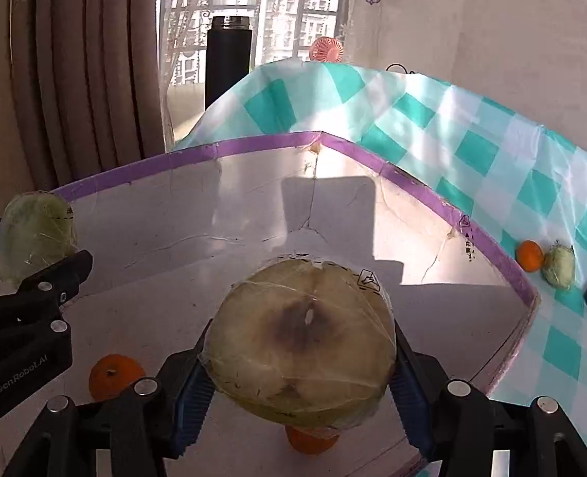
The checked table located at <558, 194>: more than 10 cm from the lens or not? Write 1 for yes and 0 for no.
1
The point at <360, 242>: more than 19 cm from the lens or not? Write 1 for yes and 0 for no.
1
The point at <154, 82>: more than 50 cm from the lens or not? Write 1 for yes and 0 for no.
1
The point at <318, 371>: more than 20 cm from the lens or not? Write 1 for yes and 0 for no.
0
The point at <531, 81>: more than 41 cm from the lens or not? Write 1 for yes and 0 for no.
1
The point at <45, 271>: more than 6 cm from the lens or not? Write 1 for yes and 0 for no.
1
